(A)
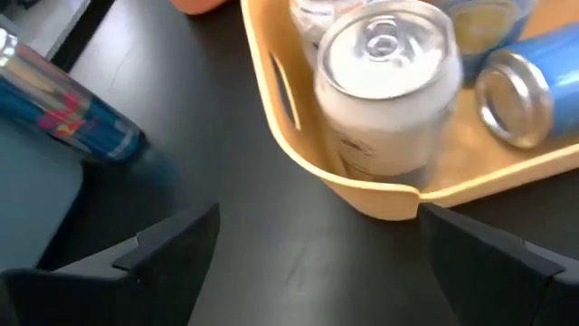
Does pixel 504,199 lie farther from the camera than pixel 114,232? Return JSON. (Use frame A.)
{"estimate": false}
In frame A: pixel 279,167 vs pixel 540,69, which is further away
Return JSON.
{"estimate": "pixel 279,167"}
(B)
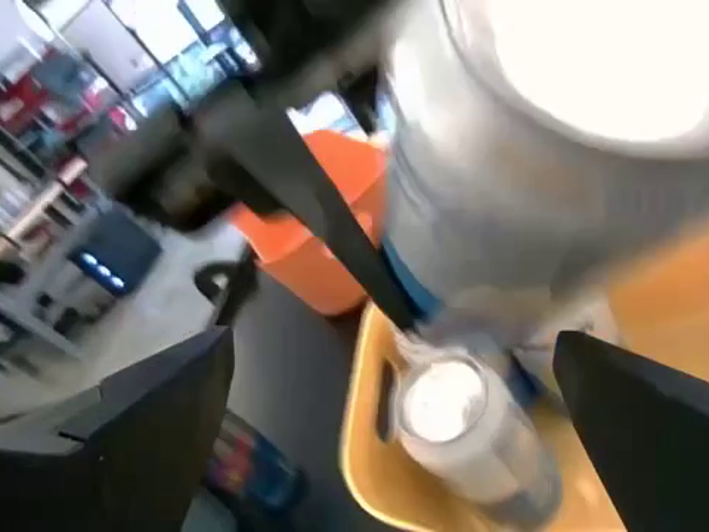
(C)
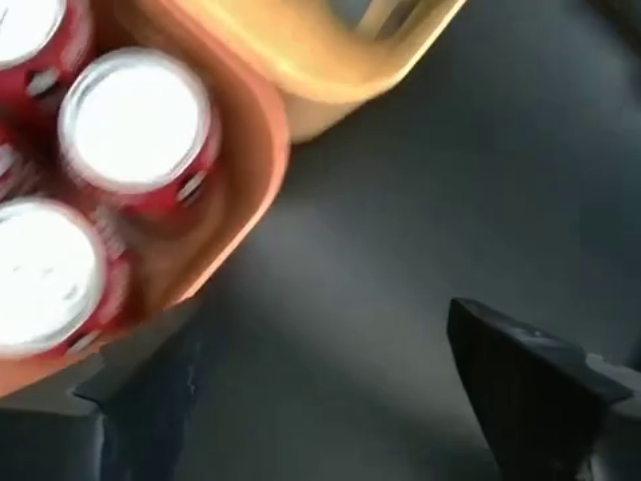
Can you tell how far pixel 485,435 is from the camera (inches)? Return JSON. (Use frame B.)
{"estimate_in": 9.0}
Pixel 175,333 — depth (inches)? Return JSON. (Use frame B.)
{"estimate_in": 108.3}
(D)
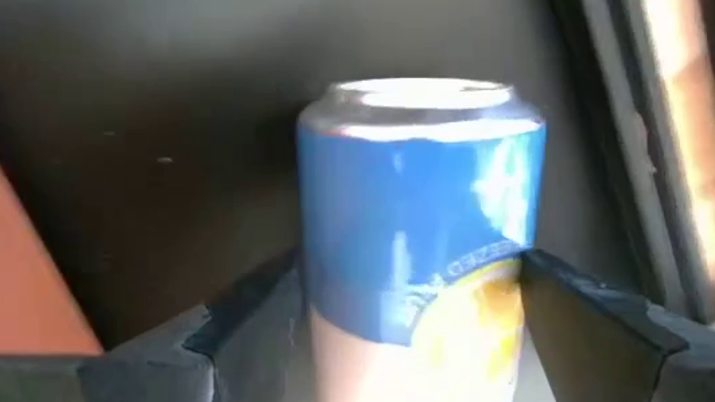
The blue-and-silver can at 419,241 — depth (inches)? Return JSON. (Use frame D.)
{"estimate_in": 3.4}
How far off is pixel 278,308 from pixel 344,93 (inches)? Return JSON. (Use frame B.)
{"estimate_in": 20.8}
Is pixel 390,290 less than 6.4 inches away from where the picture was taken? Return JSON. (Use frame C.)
{"estimate": false}
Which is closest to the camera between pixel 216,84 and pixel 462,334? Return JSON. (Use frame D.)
{"estimate": "pixel 462,334"}
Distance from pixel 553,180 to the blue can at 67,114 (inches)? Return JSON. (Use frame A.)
{"estimate_in": 14.8}
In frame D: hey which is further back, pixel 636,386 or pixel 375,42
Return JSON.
{"estimate": "pixel 375,42"}
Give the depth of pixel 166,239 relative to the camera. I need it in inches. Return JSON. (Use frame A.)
{"estimate_in": 2.9}
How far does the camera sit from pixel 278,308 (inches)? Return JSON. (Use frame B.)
{"estimate_in": 26.5}
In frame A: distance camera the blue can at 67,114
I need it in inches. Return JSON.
{"estimate_in": 10.1}
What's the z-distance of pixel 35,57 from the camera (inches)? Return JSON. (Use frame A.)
{"estimate_in": 9.1}
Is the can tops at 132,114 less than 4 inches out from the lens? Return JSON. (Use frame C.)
{"estimate": false}
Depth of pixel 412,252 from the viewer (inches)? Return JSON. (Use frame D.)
{"estimate_in": 3.4}
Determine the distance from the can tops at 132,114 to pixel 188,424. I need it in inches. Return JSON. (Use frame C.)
{"estimate_in": 7.8}
